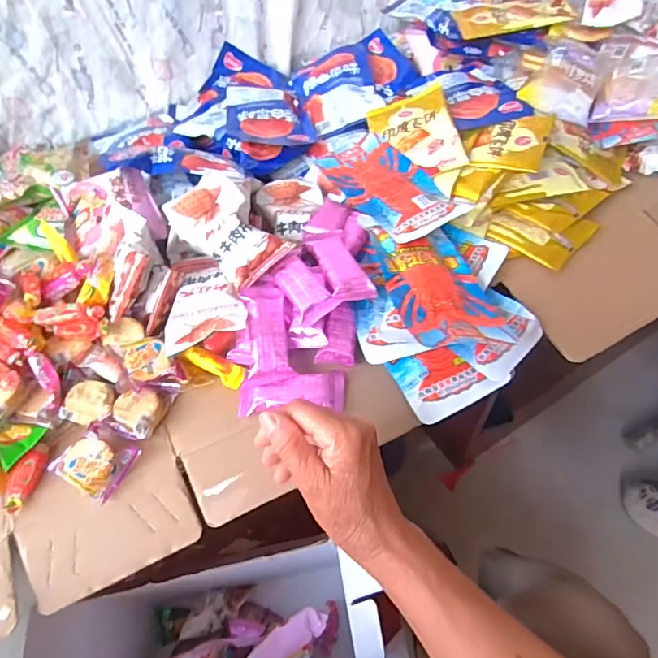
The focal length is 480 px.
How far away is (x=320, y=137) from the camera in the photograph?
659mm

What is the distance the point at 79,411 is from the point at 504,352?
15.76 inches

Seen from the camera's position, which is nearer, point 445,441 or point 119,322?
point 119,322

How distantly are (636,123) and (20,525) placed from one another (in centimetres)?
80.8

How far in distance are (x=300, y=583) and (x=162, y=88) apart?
739mm

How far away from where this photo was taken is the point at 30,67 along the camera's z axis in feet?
2.068

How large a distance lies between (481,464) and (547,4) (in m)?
0.749

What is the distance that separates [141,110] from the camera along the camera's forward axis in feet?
2.389

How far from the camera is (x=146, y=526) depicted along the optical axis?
0.408 metres

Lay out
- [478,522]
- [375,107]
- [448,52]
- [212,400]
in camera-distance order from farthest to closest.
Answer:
[478,522] > [448,52] > [375,107] > [212,400]

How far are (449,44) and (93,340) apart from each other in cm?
65.0

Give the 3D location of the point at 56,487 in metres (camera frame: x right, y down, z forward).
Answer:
(-0.235, 0.137, 0.412)

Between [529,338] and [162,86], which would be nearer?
[529,338]

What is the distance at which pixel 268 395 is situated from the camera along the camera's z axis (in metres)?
0.439

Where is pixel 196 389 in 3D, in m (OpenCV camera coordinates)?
(-0.127, 0.058, 0.461)

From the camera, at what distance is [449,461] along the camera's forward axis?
90.1 cm

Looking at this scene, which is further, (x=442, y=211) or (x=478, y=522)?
(x=478, y=522)

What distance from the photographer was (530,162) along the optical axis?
0.561m

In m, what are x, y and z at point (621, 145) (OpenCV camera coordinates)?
(0.386, -0.242, 0.632)

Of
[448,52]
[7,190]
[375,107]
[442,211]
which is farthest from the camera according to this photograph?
[448,52]

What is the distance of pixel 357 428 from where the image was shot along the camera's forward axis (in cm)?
33.0

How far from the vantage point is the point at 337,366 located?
469 mm

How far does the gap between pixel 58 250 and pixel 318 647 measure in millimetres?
563
